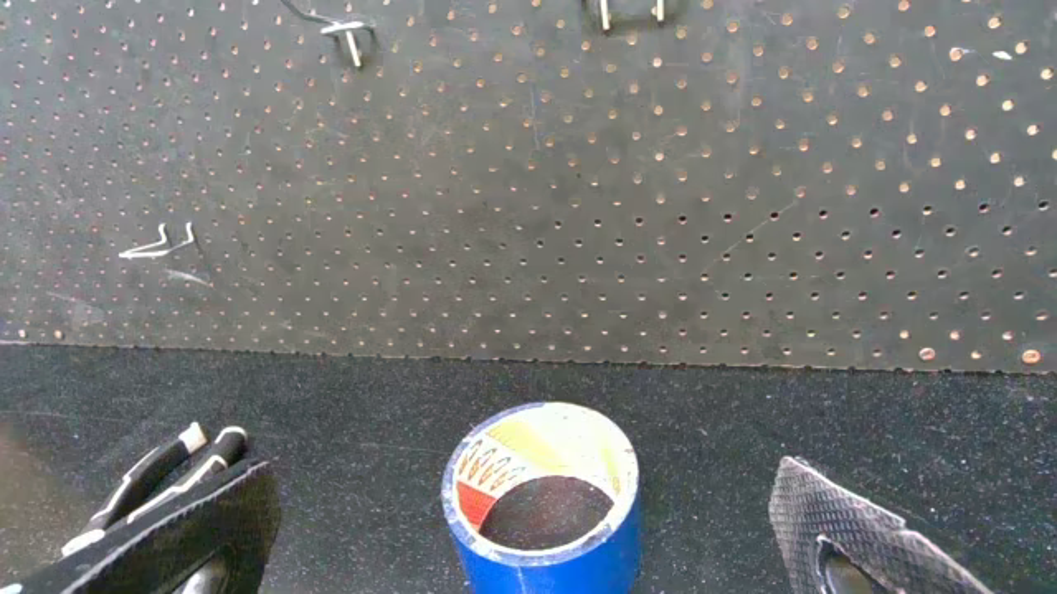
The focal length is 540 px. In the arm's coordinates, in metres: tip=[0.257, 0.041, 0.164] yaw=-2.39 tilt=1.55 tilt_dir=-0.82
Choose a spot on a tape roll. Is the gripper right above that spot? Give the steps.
Tape roll: pixel (540, 472)
Where the gripper would land: below the image
Error right in the image: about -0.015 m
Error up in the image: about 0.138 m
Image right, in the arm's axes = (cos(yaw), sin(yaw)) = (cos(-2.39), sin(-2.39)) = (-0.731, -0.683)
Image up, in the arm's axes = (-sin(yaw), cos(yaw)) = (0.683, -0.731)
Move = error right * image right + error up * image up = -0.015 * (-0.731, -0.683) + 0.138 * (0.683, -0.731) = (0.105, -0.091) m
Goal = tip + move = (0.257, 0.041) + (0.105, -0.091) = (0.362, -0.050) m
Length of the move = sqrt(0.105^2 + (-0.091)^2) = 0.139 m
Lined up (within 0.02 m)? 0.139 >= 0.02, so no
